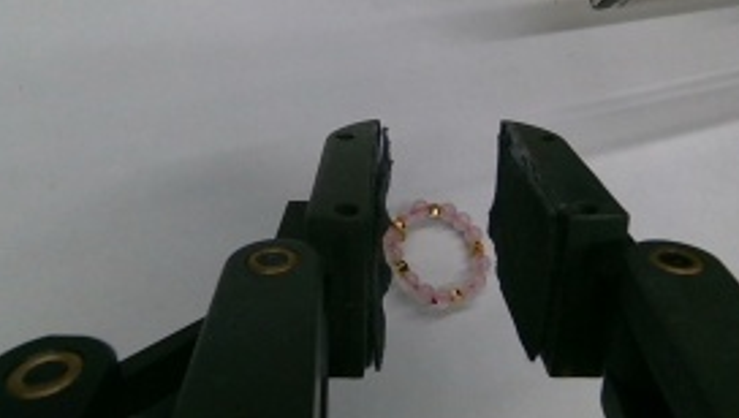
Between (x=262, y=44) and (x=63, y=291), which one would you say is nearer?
(x=63, y=291)

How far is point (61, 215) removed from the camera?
0.434ft

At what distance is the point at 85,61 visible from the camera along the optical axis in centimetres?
14.3

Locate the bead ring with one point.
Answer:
(438, 256)

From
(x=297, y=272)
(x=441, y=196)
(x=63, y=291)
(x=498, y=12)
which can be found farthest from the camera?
(x=498, y=12)

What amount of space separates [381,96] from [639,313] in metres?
0.102

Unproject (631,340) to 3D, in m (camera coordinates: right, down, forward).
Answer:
(0.033, 0.016, 0.073)

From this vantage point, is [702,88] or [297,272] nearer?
[297,272]

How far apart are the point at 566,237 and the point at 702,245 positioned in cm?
11.2

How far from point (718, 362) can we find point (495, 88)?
0.119 metres

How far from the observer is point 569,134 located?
16.5cm

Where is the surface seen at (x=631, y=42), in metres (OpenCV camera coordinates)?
(0.083, -0.053, 0.180)

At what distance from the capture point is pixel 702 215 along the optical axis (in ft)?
0.549

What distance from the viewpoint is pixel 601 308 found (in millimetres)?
80

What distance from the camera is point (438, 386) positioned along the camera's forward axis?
0.138m

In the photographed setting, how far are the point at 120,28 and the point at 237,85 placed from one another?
0.105 ft

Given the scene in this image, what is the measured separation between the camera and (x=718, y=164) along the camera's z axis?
0.569ft

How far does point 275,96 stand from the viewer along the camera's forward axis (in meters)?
0.150
